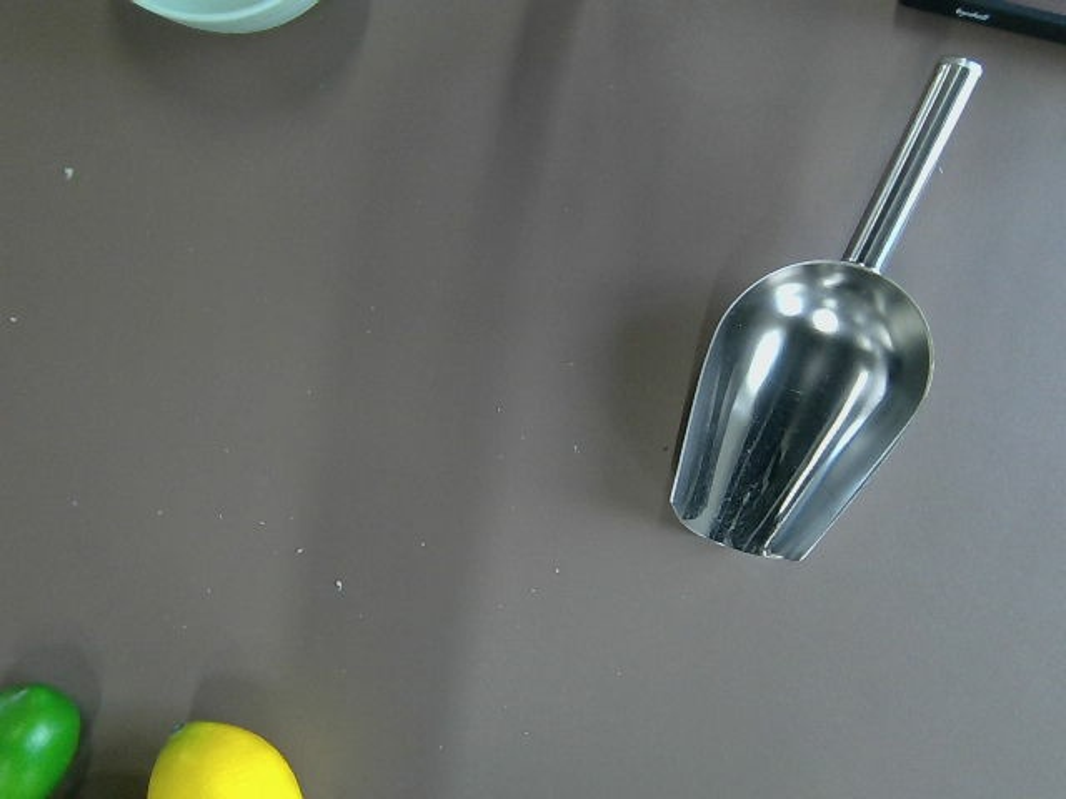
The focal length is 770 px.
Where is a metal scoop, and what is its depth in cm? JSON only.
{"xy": [816, 373], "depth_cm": 35.6}
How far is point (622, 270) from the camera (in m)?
0.39
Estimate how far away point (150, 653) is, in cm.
40.7
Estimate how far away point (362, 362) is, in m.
0.40
